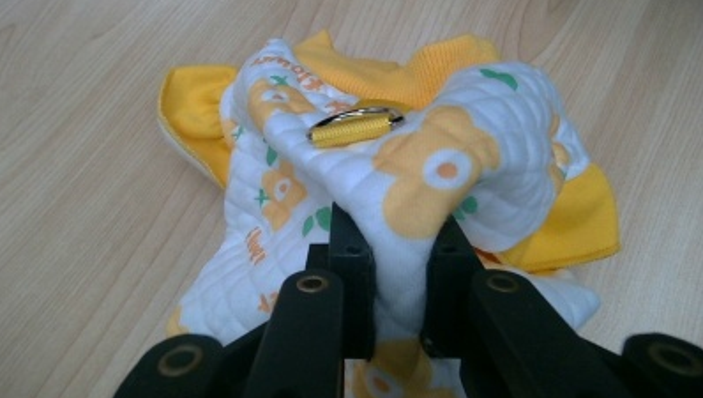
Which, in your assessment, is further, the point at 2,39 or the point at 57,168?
the point at 2,39

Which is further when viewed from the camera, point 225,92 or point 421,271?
point 225,92

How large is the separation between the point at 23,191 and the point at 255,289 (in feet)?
0.567

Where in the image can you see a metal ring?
(371, 112)

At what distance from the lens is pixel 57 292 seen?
0.608 ft

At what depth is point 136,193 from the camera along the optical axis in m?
0.197

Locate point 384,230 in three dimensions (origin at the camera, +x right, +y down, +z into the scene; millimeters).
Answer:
(7, 7, 81)

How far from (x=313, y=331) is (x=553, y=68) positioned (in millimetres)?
208

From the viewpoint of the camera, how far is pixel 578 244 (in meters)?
0.132

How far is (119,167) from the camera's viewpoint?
0.201 metres

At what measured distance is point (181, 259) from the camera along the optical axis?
18.7 cm

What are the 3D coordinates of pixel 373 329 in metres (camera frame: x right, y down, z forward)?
(0.005, 0.029, 0.084)

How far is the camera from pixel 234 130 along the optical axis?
0.545 feet

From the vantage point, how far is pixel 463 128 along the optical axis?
3.43 inches

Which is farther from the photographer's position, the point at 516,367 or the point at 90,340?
the point at 90,340

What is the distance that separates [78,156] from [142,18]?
89 mm

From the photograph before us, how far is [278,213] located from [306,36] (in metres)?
0.130

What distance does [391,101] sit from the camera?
139mm
